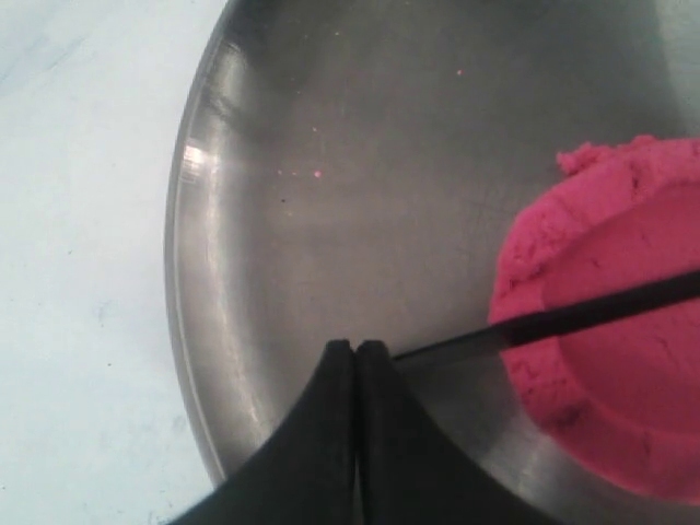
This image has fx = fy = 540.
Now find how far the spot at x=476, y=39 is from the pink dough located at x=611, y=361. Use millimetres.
Best guess: 97 millimeters.
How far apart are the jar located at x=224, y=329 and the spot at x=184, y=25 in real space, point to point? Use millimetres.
I don't see any jar in this image.
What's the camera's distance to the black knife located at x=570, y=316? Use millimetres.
The depth is 109 millimeters.
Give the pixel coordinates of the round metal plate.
x=328, y=164
